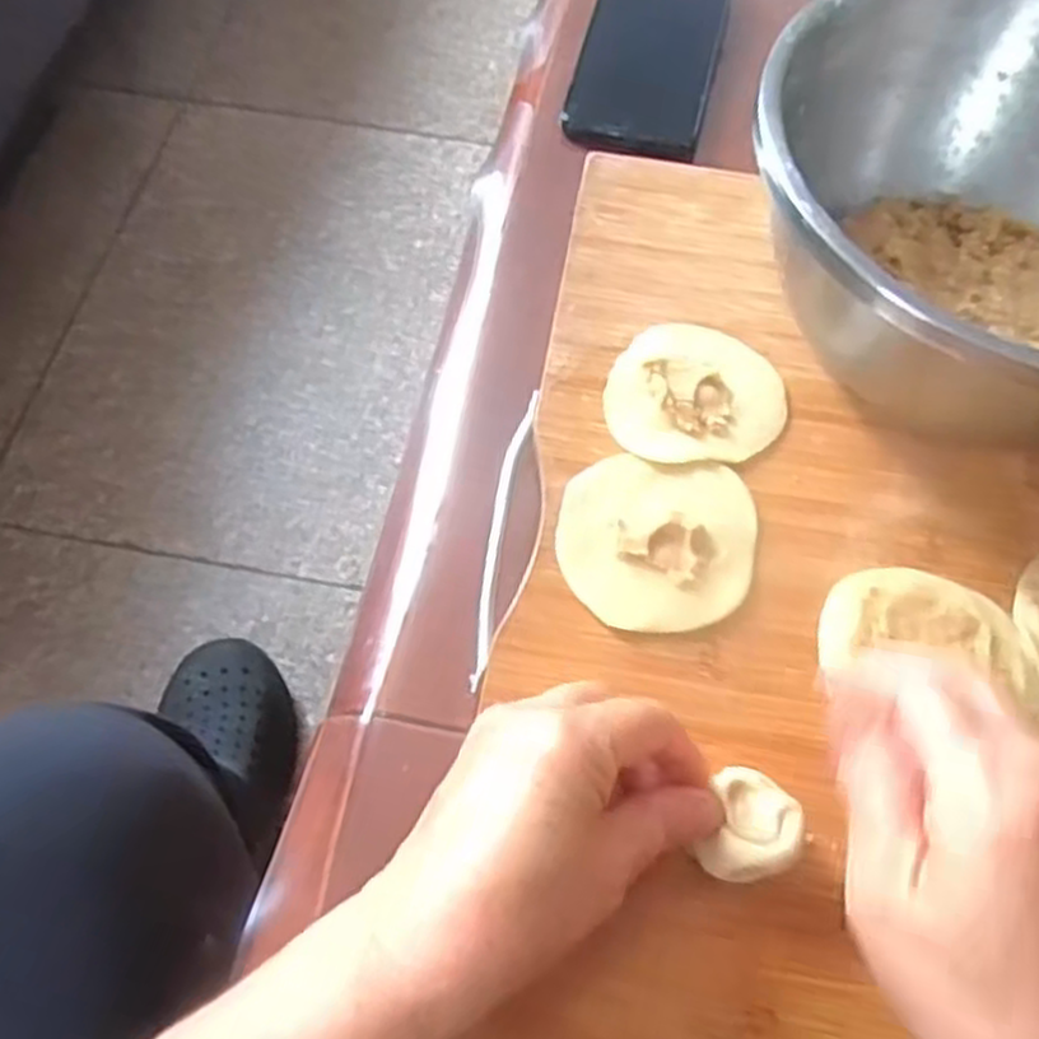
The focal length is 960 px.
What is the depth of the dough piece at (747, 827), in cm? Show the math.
Endpoints: (744, 766), (744, 883)
True span: about 3.9 cm
Span in pixels = 883 - 766 = 117 px
Depth = focal length * true span / span in pixels = 960 * 3.9 / 117 = 32.0 cm
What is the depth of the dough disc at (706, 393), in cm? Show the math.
Endpoints: (602, 396), (787, 396)
True span: about 8.1 cm
Span in pixels = 787 - 602 = 185 px
Depth = focal length * true span / span in pixels = 960 * 8.1 / 185 = 42.0 cm
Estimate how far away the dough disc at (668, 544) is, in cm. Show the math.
Endpoints: (555, 544), (757, 544)
True span: about 8.1 cm
Span in pixels = 757 - 555 = 202 px
Depth = focal length * true span / span in pixels = 960 * 8.1 / 202 = 38.5 cm
